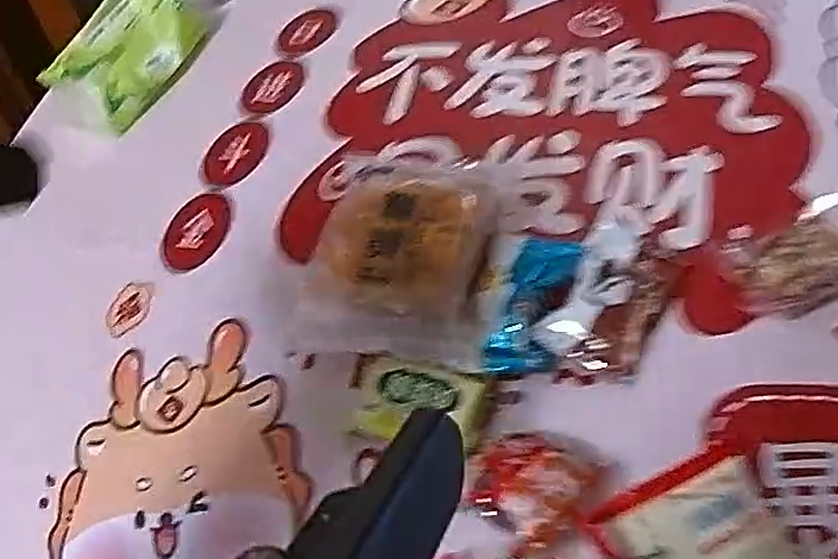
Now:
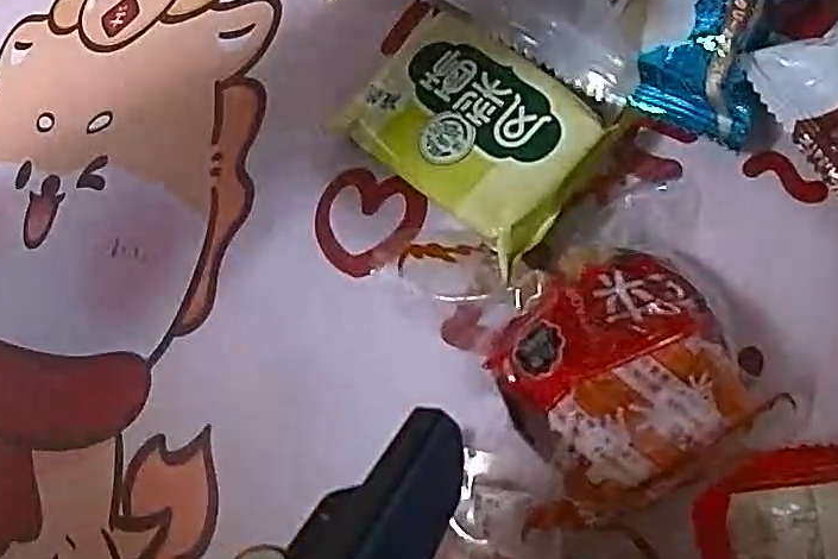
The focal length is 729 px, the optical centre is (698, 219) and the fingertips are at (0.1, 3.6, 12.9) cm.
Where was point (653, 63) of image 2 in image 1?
[489, 347]
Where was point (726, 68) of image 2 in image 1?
[523, 337]
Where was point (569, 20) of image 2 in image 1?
[444, 340]
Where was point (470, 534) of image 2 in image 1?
out of view
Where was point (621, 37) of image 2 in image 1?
[470, 340]
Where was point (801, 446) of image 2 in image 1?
[626, 490]
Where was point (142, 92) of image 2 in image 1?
[210, 449]
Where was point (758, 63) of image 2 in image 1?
[538, 329]
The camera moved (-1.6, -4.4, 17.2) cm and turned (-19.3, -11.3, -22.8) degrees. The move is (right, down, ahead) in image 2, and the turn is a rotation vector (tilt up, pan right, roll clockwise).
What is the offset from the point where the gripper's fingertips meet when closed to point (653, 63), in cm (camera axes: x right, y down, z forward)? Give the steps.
Match in image 1: (489, 347)
Lens distortion: too large to triangulate
Estimated depth: about 16.3 cm
Right of the camera = (x - centre x) * depth / focal length = (653 - 698) * 16.3 / 729 = -1.0 cm
Down from the camera = (y - centre y) * depth / focal length = (63 - 219) * 16.3 / 729 = -3.5 cm
From the fingertips = (right, down, depth) - fingertips = (-1.0, -3.5, 16.3) - (0.1, 3.6, 12.9) = (-1.1, -7.1, 3.4) cm
Would closing now pinch that exact spot? no
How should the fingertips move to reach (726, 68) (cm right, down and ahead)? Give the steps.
Match in image 1: (523, 337)
Lens distortion: too large to triangulate
Estimated depth: about 16.5 cm
Right of the camera = (x - centre x) * depth / focal length = (726 - 698) * 16.5 / 729 = 0.6 cm
Down from the camera = (y - centre y) * depth / focal length = (68 - 219) * 16.5 / 729 = -3.4 cm
From the fingertips = (right, down, depth) - fingertips = (0.6, -3.4, 16.5) - (0.1, 3.6, 12.9) = (0.5, -7.0, 3.6) cm
Would closing now pinch that exact spot? no
